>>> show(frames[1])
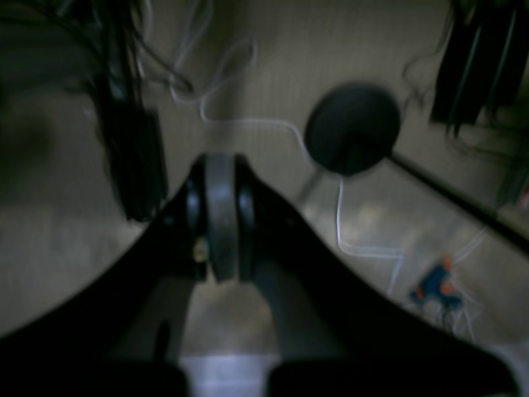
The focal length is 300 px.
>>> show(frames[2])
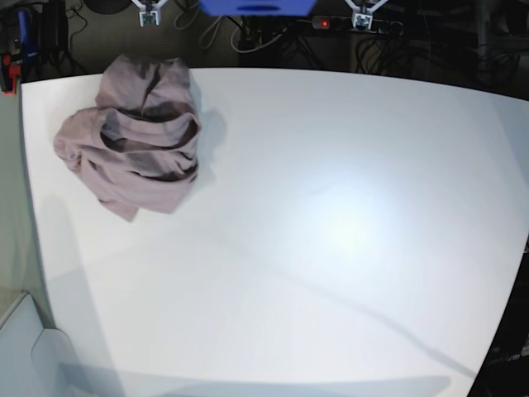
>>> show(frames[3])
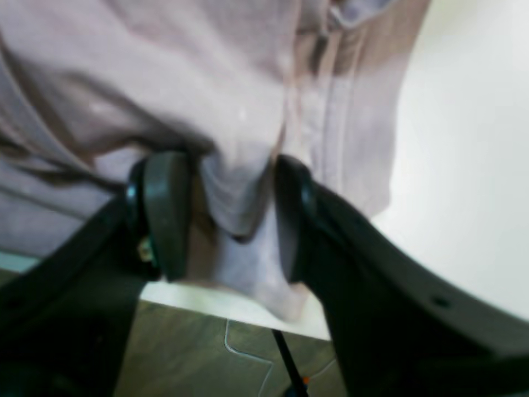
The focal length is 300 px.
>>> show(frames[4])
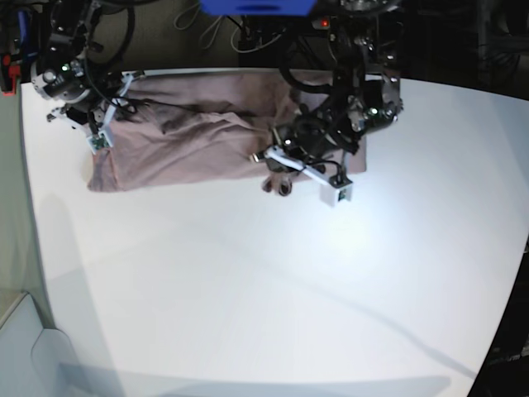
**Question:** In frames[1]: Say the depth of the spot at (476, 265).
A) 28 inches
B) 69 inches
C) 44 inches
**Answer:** C)

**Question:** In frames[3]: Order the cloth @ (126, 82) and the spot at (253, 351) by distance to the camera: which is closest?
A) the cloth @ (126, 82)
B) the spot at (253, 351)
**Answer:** A)

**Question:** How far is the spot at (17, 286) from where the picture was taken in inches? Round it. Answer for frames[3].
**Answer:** 2 inches

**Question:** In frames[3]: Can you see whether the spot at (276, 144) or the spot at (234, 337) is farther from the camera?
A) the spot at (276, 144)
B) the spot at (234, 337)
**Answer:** B)

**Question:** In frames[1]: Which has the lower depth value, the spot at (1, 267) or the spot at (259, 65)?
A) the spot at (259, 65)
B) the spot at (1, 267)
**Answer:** A)

